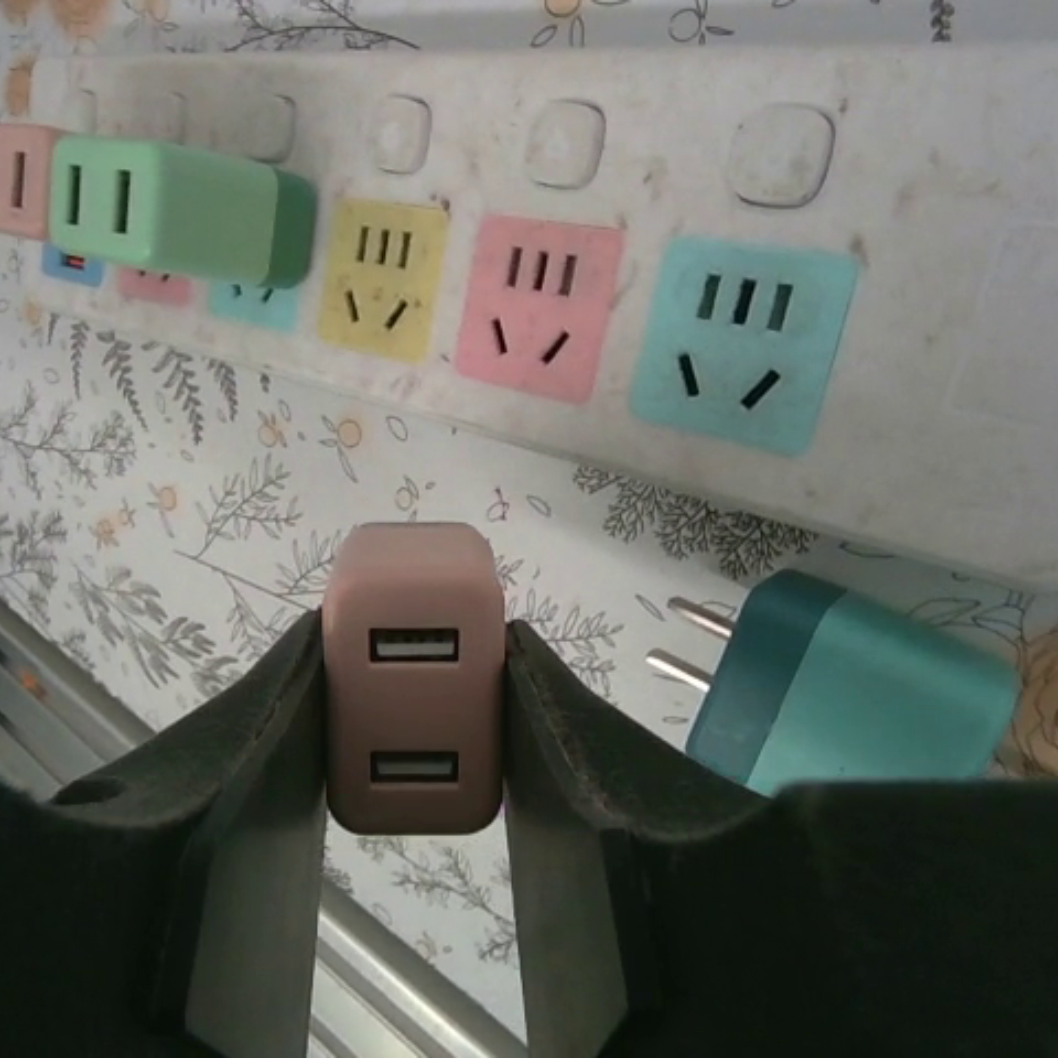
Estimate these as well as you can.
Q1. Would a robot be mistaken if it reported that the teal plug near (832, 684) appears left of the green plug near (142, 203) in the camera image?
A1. yes

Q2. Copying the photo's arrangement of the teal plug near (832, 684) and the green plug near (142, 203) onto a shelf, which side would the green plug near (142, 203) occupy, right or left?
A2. left

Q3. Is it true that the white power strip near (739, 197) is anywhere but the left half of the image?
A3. yes

